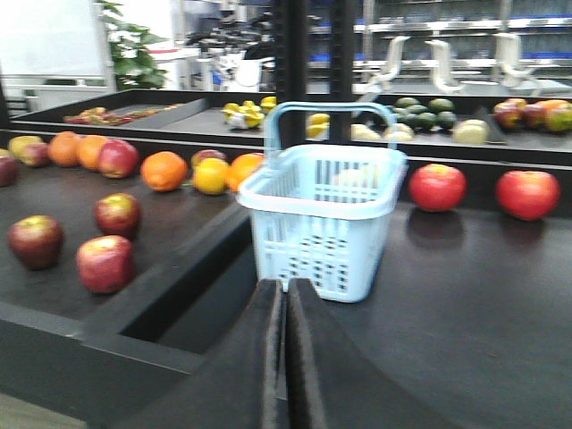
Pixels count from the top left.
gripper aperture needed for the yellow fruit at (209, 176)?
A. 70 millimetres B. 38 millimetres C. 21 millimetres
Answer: A.
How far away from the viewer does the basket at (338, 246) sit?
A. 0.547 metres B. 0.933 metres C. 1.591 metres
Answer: A.
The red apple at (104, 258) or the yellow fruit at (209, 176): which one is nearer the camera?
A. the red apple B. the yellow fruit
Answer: A.
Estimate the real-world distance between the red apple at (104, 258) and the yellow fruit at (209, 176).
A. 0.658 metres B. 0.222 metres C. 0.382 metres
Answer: C.
